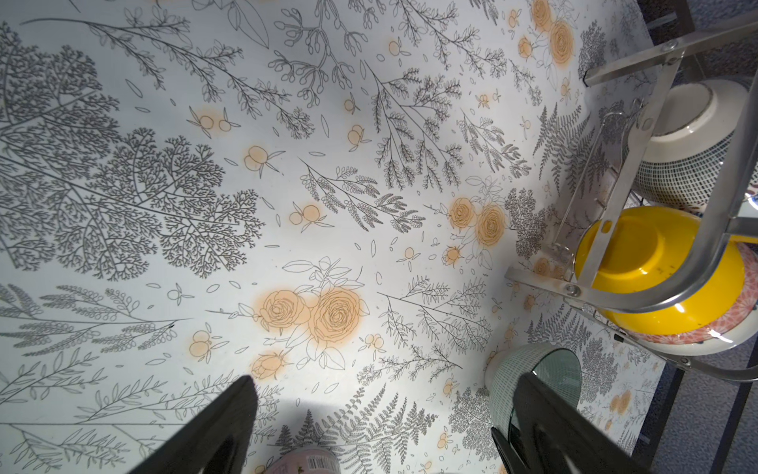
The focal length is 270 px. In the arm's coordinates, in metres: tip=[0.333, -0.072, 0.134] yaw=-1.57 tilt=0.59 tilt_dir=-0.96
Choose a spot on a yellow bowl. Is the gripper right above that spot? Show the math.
Yellow bowl: at (653, 234)
Going straight down, the gripper lands at: (306, 287)
Offset right in the picture ~ 0.250 m
Offset up in the picture ~ 0.033 m
Picture right, in the arm's axes = (cos(yaw), sin(yaw)) = (cos(-1.57), sin(-1.57)) = (0.001, -1.000)
Picture up, in the arm's axes = (-sin(yaw), cos(yaw)) = (1.000, 0.001)
Move = offset right * picture right + offset up * picture up = 0.250 * (0.001, -1.000) + 0.033 * (1.000, 0.001) = (0.033, -0.250) m
Target = tip + move = (0.333, -0.072) + (0.033, -0.250) = (0.366, -0.322) m
Distance to move = sqrt(0.033**2 + (-0.250)**2) = 0.252 m
Lined up (within 0.02 m)? 0.252 >= 0.02, so no
